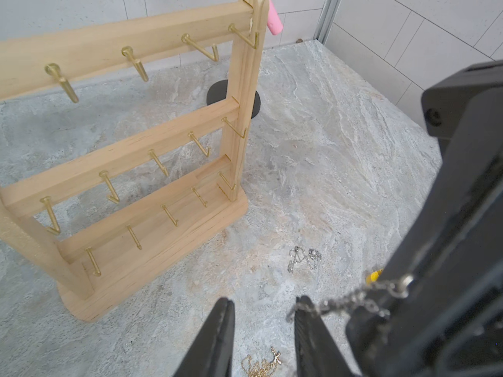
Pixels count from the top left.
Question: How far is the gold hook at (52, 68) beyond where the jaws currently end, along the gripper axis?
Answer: 77mm

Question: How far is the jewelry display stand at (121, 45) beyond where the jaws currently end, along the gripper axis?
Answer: 102mm

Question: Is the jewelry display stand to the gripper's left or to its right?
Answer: Left

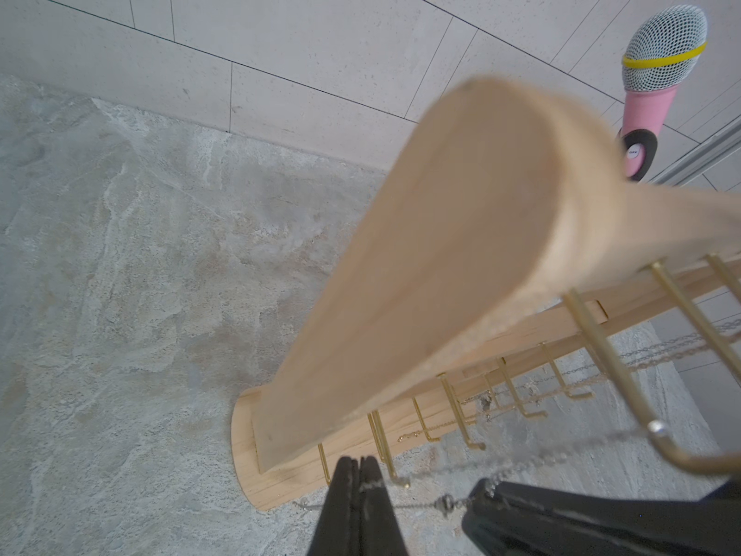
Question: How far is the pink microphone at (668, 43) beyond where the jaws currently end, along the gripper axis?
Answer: 233mm

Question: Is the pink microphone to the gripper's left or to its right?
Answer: Right

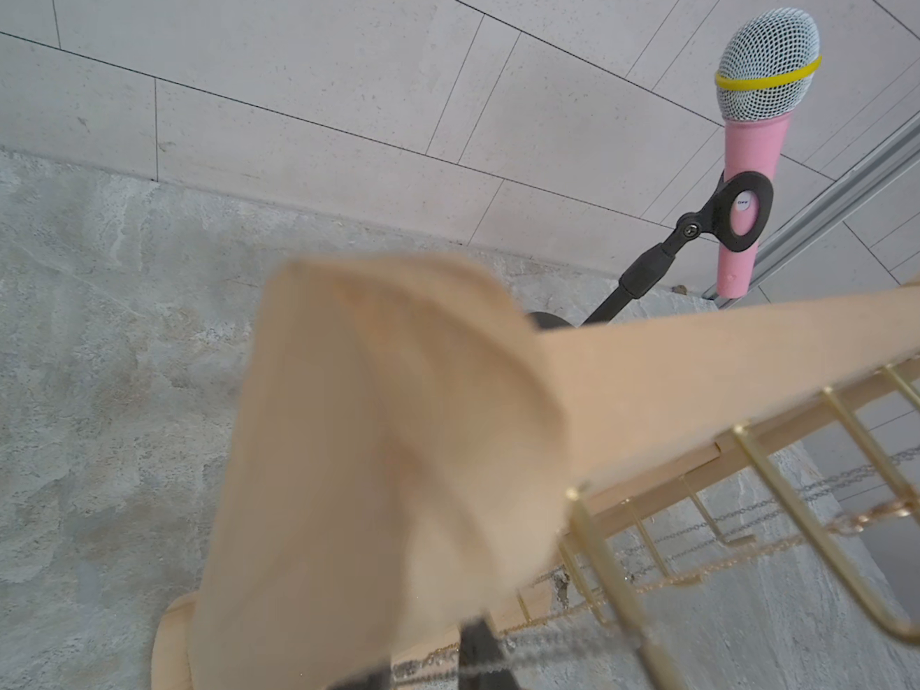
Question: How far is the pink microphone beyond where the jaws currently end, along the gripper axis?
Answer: 245mm

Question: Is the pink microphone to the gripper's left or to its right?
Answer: Right

